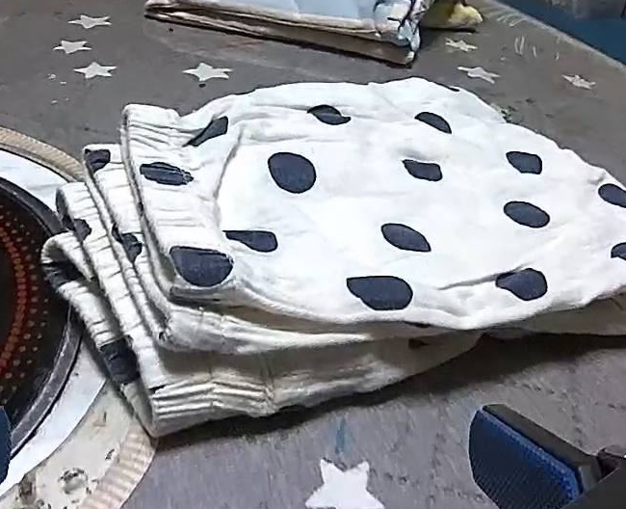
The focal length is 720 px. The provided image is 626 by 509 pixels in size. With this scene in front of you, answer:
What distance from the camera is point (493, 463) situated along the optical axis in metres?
0.128

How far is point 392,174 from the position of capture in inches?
11.61

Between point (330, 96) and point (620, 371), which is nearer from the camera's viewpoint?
point (620, 371)

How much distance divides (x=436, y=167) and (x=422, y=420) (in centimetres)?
11.9

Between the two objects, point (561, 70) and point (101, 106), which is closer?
point (101, 106)

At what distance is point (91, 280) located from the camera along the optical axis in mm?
252

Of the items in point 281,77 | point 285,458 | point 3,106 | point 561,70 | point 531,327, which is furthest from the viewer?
point 561,70

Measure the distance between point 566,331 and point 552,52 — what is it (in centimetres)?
35.4

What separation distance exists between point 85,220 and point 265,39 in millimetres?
274

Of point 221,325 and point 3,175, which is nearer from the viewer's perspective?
point 221,325

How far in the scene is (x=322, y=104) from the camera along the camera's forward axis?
0.322 m

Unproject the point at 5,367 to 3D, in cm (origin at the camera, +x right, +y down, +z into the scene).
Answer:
(-10.7, 4.1, 23.4)

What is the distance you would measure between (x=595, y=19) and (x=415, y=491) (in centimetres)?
171.8

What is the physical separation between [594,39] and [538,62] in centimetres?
116.0

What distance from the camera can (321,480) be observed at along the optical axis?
0.214 meters

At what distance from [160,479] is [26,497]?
4.1cm

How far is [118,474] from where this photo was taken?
20.5cm

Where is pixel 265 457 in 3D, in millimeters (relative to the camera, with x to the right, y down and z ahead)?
(-14, 63, 218)

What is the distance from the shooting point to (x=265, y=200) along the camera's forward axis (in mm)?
261

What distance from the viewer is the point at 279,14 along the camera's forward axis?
46.8 cm

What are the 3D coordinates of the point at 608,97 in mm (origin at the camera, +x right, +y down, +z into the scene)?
(218, -112, 487)

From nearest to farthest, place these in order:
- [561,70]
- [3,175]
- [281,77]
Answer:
[3,175] → [281,77] → [561,70]

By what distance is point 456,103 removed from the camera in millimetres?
368
